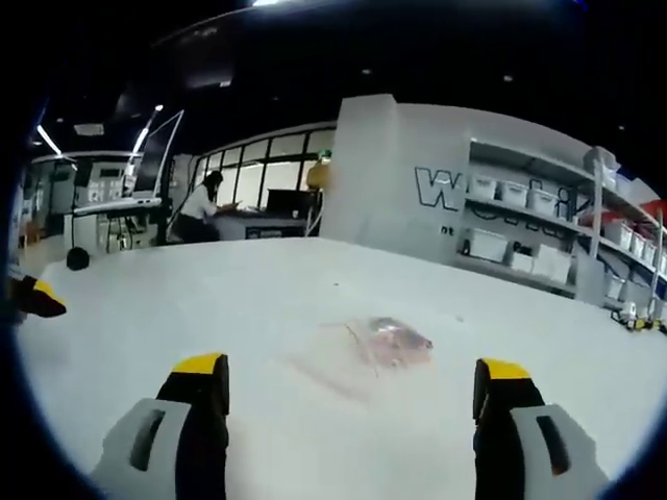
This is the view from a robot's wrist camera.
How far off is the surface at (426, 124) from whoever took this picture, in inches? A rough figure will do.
Somewhere near 91 in.
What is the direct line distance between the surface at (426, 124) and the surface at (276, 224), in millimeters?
2280 mm
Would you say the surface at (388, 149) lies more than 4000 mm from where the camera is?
No.
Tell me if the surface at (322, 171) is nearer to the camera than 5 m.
Yes.
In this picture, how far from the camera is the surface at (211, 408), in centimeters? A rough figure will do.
It's 5 cm away.
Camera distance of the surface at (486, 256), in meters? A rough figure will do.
I'd estimate 1.90 m.
